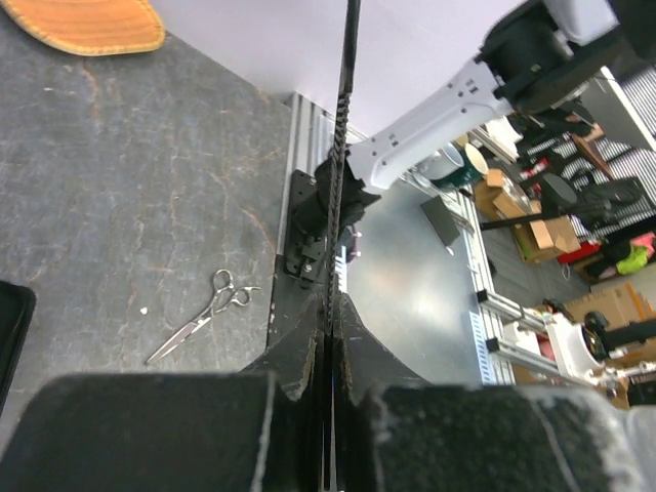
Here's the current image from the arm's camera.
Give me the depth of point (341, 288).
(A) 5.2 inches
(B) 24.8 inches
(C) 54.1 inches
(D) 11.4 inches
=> B
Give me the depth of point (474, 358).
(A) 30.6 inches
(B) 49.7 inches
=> A
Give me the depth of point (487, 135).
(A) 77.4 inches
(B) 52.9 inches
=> B
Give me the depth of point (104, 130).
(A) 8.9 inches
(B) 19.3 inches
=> B
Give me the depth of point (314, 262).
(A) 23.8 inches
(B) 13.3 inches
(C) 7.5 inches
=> A
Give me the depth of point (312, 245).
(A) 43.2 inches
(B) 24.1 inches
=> B
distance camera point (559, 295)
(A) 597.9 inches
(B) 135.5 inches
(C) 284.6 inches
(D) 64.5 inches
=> B
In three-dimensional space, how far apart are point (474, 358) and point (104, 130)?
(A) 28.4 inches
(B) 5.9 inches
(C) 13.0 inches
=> A
